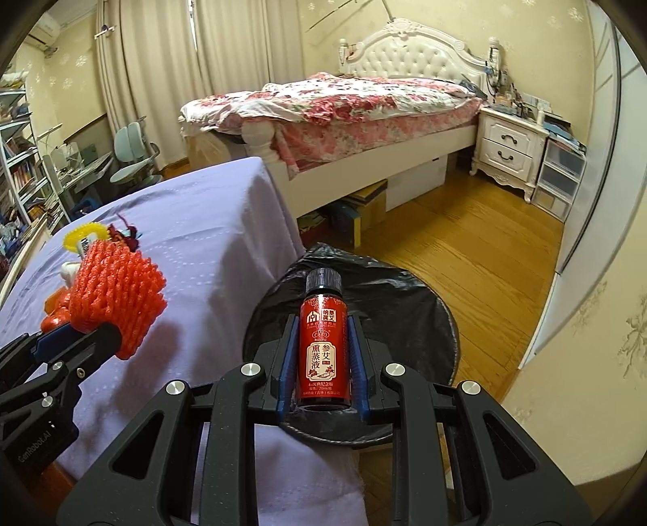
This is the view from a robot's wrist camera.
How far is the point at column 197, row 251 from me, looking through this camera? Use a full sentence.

The distance from the camera to the point at column 197, row 251 is 227mm.

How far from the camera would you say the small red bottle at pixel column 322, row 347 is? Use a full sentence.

Along the camera's viewing axis, the small red bottle at pixel column 322, row 347 is 100mm out.

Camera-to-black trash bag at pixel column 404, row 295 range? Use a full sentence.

Seen from the camera, the black trash bag at pixel column 404, row 295 lies at a depth of 348mm.

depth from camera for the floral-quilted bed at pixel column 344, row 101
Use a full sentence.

From where the picture was taken, the floral-quilted bed at pixel column 344, row 101 is about 730mm away.

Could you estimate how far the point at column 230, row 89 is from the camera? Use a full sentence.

The point at column 230, row 89 sits 2257mm from the camera.

